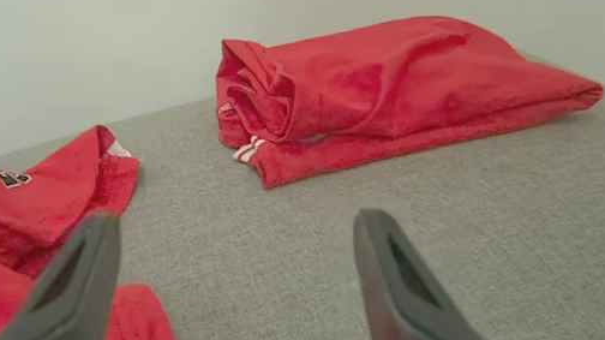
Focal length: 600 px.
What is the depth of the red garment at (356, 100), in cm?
35.7
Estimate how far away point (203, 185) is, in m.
0.34
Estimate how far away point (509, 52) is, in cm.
41.0
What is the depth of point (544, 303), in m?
0.23
